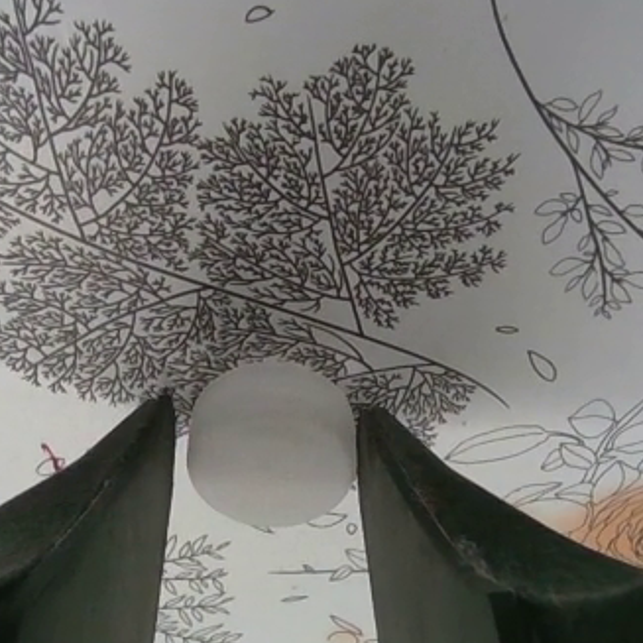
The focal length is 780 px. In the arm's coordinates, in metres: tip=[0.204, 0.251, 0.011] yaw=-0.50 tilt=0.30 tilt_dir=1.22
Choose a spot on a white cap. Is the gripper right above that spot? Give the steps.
White cap: pixel (270, 443)
Where the gripper would land: (264, 418)
Gap right in the picture ≈ 0.002 m
Gap up in the picture ≈ -0.001 m
Picture right, in the arm's axes = (cos(yaw), sin(yaw)) = (cos(-0.50), sin(-0.50)) = (0.878, -0.479)
Picture up, in the arm's axes = (-sin(yaw), cos(yaw)) = (0.479, 0.878)
Move = gap right × picture right + gap up × picture up = 0.002 × (0.878, -0.479) + (-0.001) × (0.479, 0.878) = (0.001, -0.002) m
Goal = tip + move = (0.204, 0.251) + (0.001, -0.002) = (0.205, 0.249) m
Distance to move = √(0.001² + (-0.002)²) = 0.002 m
Lined up (within 0.02 m)? 0.002 < 0.02, so yes
